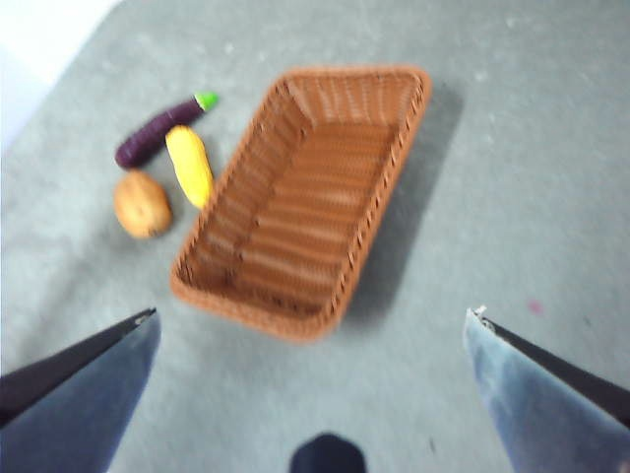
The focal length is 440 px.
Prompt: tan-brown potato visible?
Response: yep

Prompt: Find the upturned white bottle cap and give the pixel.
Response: not visible

